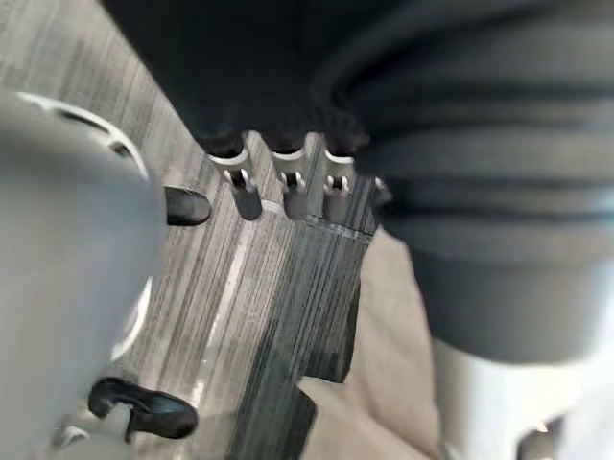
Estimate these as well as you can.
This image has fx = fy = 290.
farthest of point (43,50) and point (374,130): point (43,50)
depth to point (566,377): 6.4 centimetres
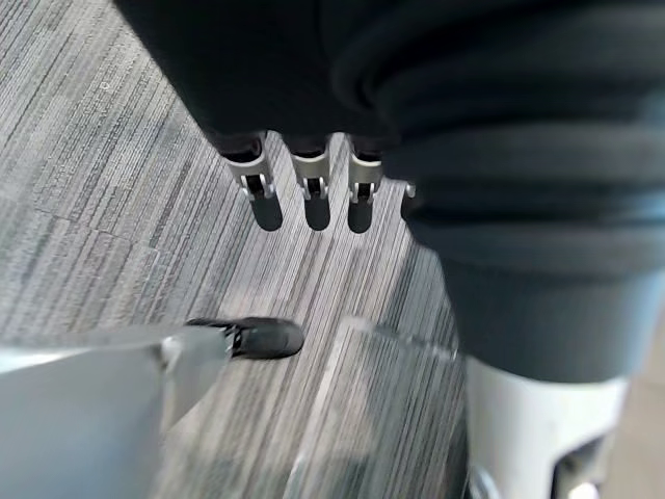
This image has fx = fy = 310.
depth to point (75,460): 12.7 centimetres
